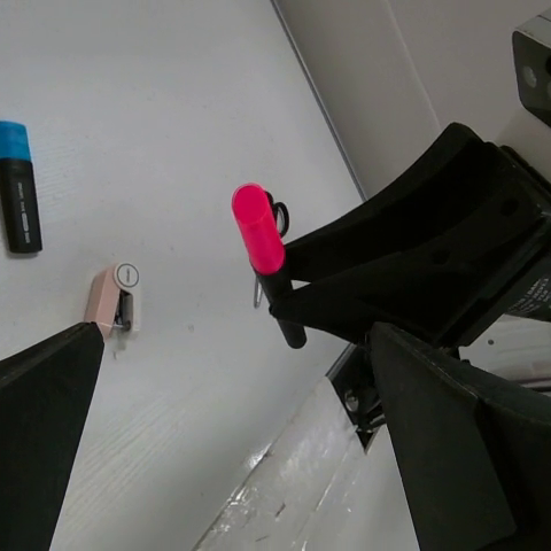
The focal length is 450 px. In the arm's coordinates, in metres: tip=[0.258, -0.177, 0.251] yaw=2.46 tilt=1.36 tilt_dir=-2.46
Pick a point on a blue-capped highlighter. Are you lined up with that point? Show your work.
Blue-capped highlighter: at (13, 161)
Going straight down, the gripper lands at: (1, 400)
Offset right in the picture ≈ -0.031 m (as if seen from straight overhead; perspective puts the point's pixel right of the landing spot)
Offset up in the picture ≈ 0.175 m
Picture right, in the arm's axes = (cos(yaw), sin(yaw)) = (cos(2.46), sin(2.46)) = (-0.777, 0.630)
Picture up, in the arm's axes = (-sin(yaw), cos(yaw)) = (-0.630, -0.777)
Move = offset right × picture right + offset up × picture up = -0.031 × (-0.777, 0.630) + 0.175 × (-0.630, -0.777) = (-0.086, -0.156) m
Goal = tip + move = (0.258, -0.177) + (-0.086, -0.156) = (0.172, -0.333) m
Distance to move = √((-0.086)² + (-0.156)²) = 0.178 m
Lined up (within 0.02 m)? 0.178 ≥ 0.02, so no
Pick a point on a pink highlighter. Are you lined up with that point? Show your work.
Pink highlighter: at (253, 212)
Going straight down, the gripper lands at: (1, 400)
Offset right in the picture ≈ 0.015 m
Offset up in the picture ≈ 0.055 m
Picture right, in the arm's axes = (cos(yaw), sin(yaw)) = (cos(2.46), sin(2.46)) = (-0.777, 0.630)
Picture up, in the arm's axes = (-sin(yaw), cos(yaw)) = (-0.630, -0.777)
Move = offset right × picture right + offset up × picture up = 0.015 × (-0.777, 0.630) + 0.055 × (-0.630, -0.777) = (-0.046, -0.033) m
Goal = tip + move = (0.258, -0.177) + (-0.046, -0.033) = (0.212, -0.210) m
Distance to move = √((-0.046)² + (-0.033)²) = 0.057 m
Lined up (within 0.02 m)? 0.057 ≥ 0.02, so no
